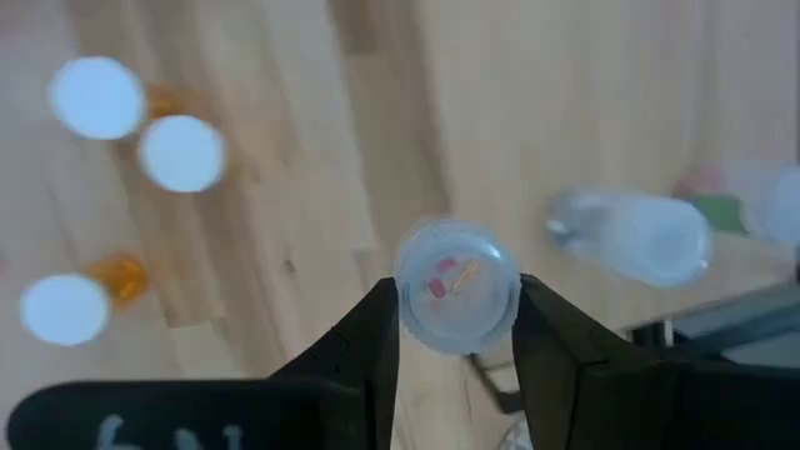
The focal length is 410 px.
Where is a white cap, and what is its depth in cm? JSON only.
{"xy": [65, 300], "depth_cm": 24.0}
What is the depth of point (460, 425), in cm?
38.1
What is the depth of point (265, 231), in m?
0.319
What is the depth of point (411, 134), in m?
0.326
